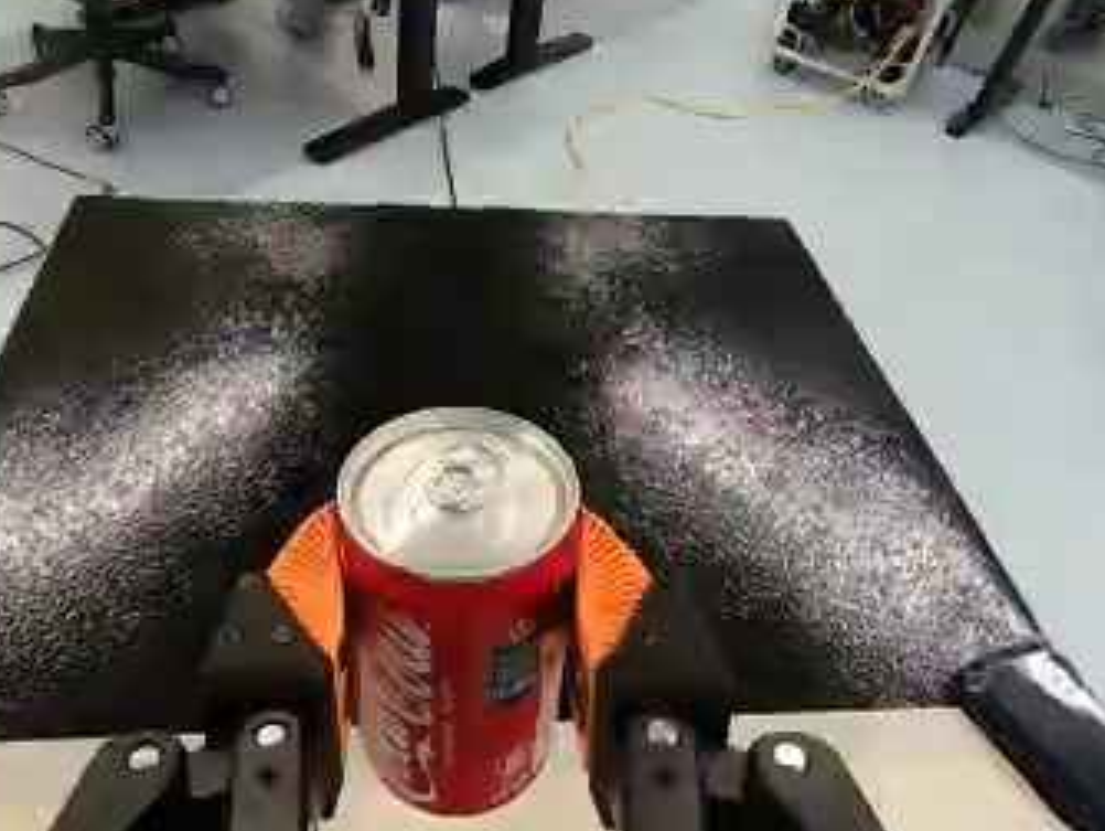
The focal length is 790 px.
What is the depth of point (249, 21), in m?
2.64
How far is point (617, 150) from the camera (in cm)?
225.4
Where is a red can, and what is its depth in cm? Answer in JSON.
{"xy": [454, 498], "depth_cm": 17.4}
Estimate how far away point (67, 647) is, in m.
0.29
